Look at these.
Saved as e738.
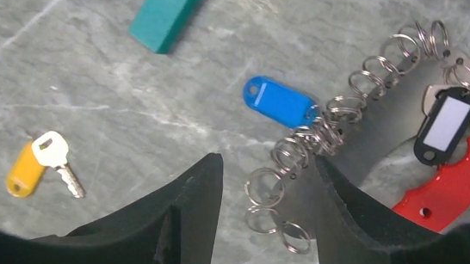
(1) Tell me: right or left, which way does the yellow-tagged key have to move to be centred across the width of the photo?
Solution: right
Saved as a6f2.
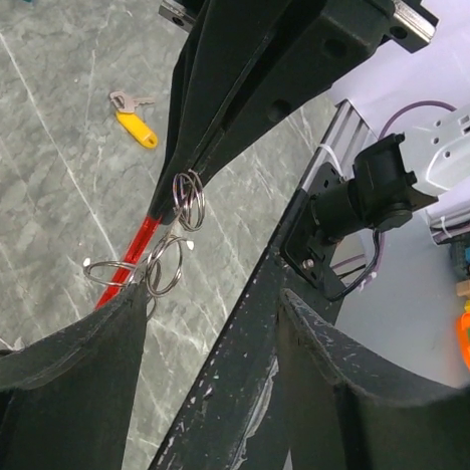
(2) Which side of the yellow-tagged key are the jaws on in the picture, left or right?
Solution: right
